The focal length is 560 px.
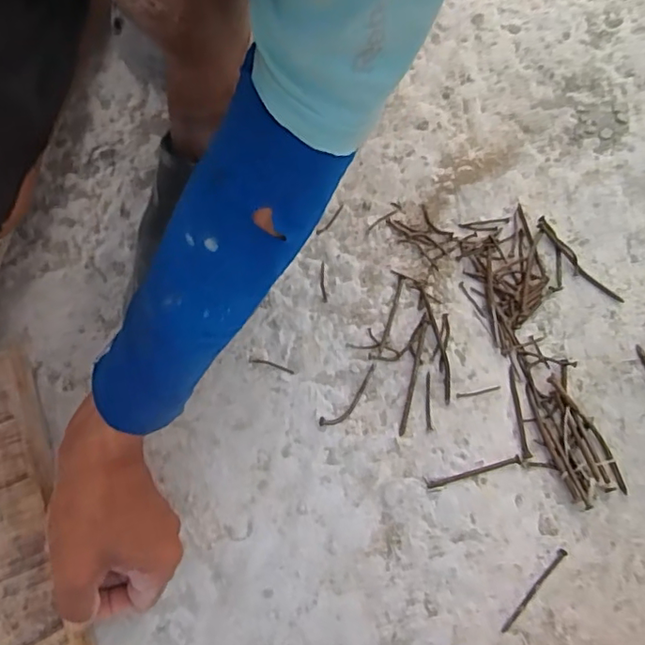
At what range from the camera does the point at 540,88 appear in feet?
1.793

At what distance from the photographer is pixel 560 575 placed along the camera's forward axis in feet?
1.366

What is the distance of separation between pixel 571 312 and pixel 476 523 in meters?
0.197

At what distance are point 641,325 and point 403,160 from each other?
25.8cm

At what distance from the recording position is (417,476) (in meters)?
0.436

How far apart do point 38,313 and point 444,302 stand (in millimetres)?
342

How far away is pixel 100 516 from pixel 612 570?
0.361 metres

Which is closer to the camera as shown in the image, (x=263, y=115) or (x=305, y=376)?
(x=263, y=115)

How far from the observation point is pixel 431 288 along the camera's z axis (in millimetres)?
480

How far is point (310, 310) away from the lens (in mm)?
474

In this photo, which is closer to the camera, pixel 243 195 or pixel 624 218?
pixel 243 195

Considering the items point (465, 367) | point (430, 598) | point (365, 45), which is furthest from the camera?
point (465, 367)

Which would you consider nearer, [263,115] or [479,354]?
[263,115]

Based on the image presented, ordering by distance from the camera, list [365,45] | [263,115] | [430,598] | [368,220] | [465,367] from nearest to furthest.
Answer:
[365,45], [263,115], [430,598], [465,367], [368,220]

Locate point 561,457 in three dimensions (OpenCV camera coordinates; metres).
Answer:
(0.188, 0.106, 0.438)

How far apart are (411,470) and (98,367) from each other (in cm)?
24.2

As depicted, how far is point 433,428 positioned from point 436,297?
11.1 centimetres

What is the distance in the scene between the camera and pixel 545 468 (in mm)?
439

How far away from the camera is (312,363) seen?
18.08 inches

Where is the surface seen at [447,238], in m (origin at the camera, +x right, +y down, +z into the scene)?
(0.112, -0.075, 0.496)

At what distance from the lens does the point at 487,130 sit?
53.3 centimetres

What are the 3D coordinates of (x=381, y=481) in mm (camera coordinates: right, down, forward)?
(46, 122, 435)

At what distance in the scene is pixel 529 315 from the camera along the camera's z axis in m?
0.473
